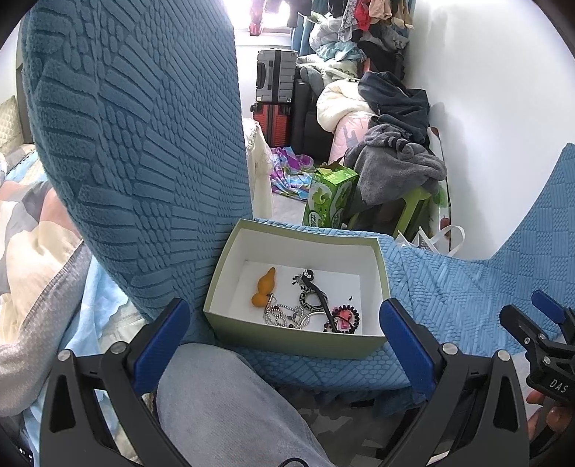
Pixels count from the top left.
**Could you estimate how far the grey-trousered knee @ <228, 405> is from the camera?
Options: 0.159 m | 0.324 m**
0.159 m

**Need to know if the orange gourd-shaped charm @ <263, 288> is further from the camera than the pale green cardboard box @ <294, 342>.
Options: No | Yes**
Yes

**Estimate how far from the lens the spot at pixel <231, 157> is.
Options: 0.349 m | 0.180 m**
0.349 m

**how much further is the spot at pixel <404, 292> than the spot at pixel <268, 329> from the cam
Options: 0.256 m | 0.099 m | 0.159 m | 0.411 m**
0.159 m

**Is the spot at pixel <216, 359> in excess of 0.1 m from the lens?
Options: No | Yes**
Yes

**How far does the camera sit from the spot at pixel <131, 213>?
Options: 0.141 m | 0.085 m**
0.141 m

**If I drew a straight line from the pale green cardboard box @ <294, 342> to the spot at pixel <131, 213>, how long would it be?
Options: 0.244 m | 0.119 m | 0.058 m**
0.244 m

